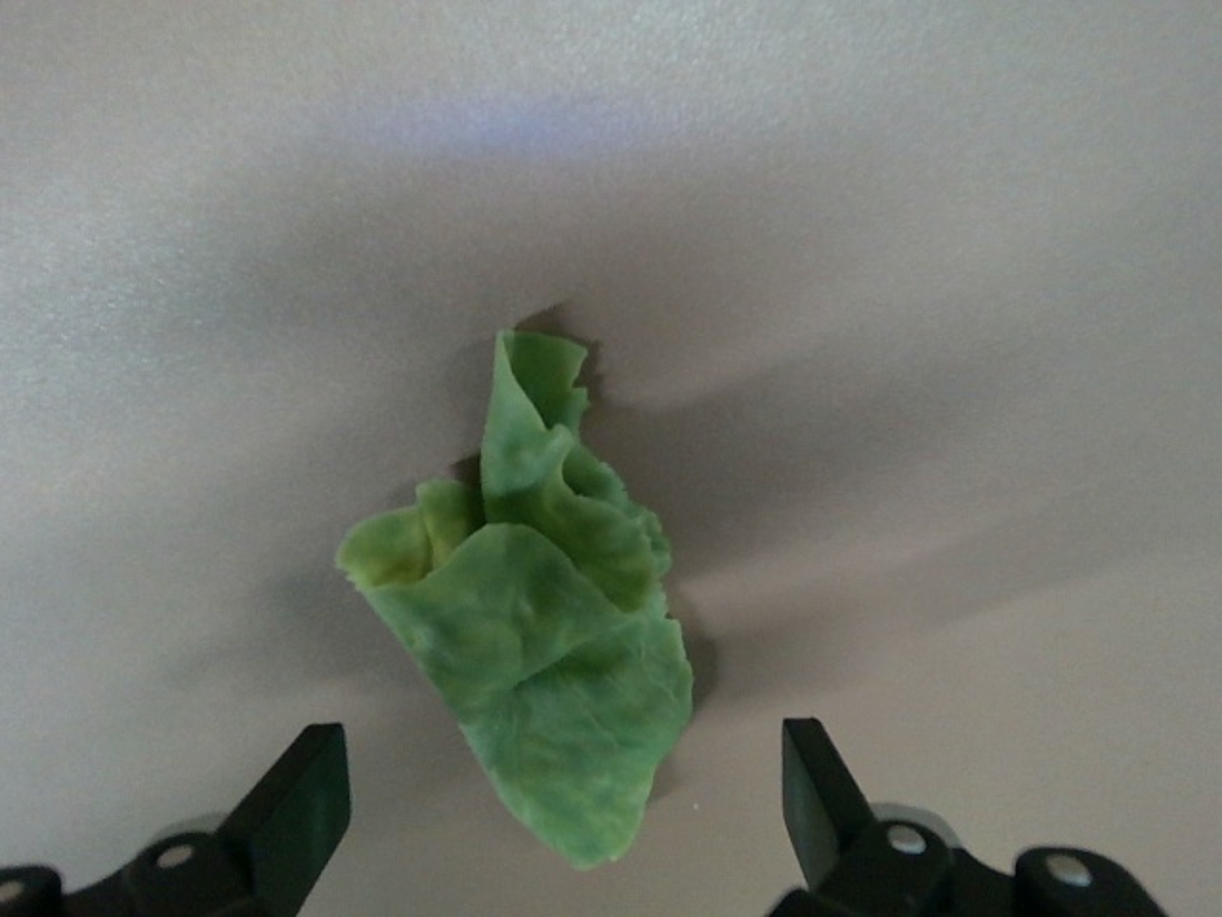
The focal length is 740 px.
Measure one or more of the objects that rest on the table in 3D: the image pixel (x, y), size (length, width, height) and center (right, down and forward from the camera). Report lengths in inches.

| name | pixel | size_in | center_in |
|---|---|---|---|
| green lettuce leaf | [531, 598] | [5.3, 2.3, 1.2] | [-0.5, 1.7, 6.6] |

